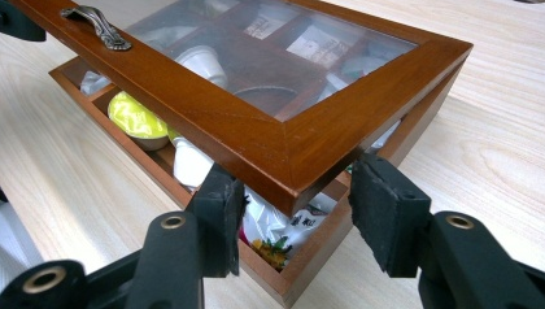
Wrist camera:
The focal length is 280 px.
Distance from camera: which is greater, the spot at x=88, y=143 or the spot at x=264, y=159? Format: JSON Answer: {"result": "spot at x=88, y=143"}
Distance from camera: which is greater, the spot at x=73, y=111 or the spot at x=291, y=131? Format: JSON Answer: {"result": "spot at x=73, y=111"}
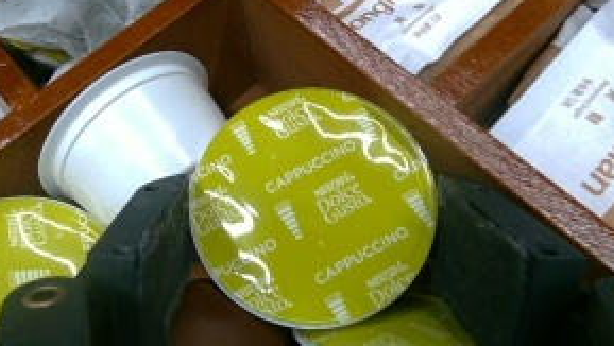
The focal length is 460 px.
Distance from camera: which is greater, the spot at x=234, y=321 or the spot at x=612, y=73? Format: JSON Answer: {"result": "spot at x=612, y=73"}
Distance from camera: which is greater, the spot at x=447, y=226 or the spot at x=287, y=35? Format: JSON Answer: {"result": "spot at x=287, y=35"}
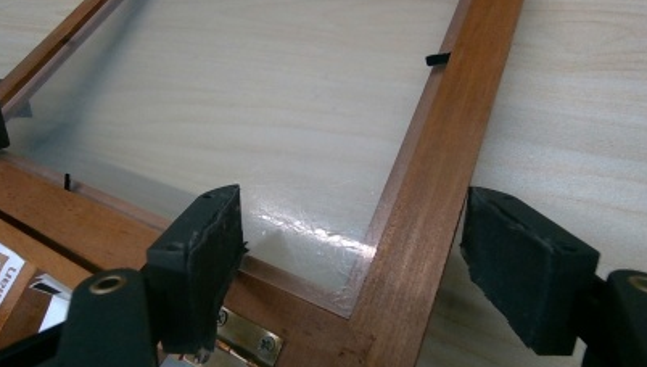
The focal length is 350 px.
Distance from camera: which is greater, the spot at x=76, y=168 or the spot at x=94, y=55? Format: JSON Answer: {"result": "spot at x=94, y=55"}
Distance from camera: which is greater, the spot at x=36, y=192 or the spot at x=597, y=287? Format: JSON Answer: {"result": "spot at x=36, y=192"}
